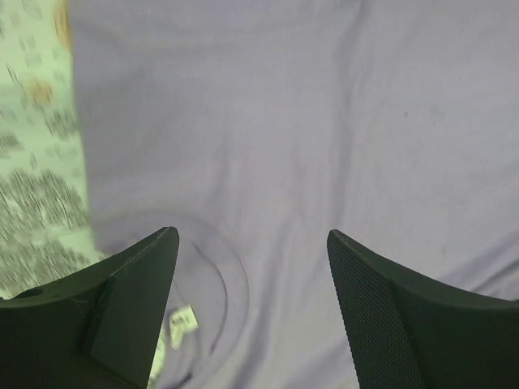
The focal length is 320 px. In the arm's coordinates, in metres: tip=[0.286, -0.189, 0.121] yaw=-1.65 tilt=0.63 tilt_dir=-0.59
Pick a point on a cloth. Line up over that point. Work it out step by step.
Cloth: at (284, 121)
Where the gripper would land: (205, 178)
Gap right in the image: about 0.063 m
Gap up in the image: about 0.040 m
Image right, in the arm's axes = (cos(yaw), sin(yaw)) = (cos(-1.65), sin(-1.65)) = (-0.079, -0.997)
Image up, in the arm's axes = (-sin(yaw), cos(yaw)) = (0.997, -0.079)
Move = gap right * image right + gap up * image up = 0.063 * (-0.079, -0.997) + 0.040 * (0.997, -0.079) = (0.035, -0.066) m
Target = tip + move = (0.286, -0.189) + (0.035, -0.066) = (0.321, -0.255) m
Distance to move = sqrt(0.035^2 + (-0.066)^2) = 0.075 m
Lined up to begin with (within 0.02 m)? 0.075 >= 0.02, so no
